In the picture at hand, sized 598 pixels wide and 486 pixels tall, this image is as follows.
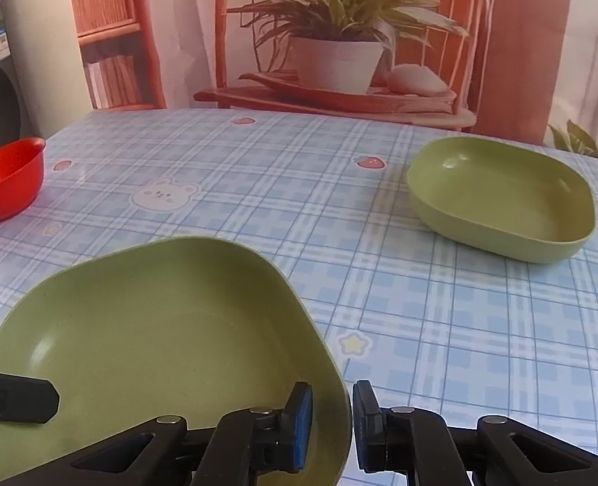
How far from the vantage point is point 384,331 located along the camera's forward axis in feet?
0.756

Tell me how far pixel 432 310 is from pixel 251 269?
118 mm

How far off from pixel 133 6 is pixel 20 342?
69.0cm

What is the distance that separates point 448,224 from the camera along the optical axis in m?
0.273

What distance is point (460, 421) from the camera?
18.1cm

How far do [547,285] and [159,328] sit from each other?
241 mm

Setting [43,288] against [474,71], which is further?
[474,71]

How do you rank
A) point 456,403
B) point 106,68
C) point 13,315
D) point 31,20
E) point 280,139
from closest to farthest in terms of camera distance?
point 13,315, point 456,403, point 280,139, point 106,68, point 31,20

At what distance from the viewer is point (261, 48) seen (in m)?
0.631

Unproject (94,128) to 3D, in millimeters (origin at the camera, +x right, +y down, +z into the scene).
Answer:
(-294, -169, 545)

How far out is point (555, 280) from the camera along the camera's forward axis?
25.1 centimetres

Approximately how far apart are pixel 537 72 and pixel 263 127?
0.402 m

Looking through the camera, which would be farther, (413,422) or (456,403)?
(456,403)

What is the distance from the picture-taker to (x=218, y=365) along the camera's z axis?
0.172m

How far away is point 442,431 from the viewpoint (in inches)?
3.09

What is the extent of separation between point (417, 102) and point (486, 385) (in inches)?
20.06

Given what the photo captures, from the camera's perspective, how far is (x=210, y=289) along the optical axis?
0.629ft

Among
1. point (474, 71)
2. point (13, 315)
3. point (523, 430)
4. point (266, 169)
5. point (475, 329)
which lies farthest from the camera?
point (474, 71)

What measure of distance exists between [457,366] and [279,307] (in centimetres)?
10.6

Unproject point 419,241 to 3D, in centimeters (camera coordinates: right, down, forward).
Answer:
(8.5, -0.2, 29.3)

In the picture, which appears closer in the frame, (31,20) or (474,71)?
(474,71)

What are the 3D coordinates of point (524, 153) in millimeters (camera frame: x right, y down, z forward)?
(199, -85, 338)

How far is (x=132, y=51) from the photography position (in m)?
0.689
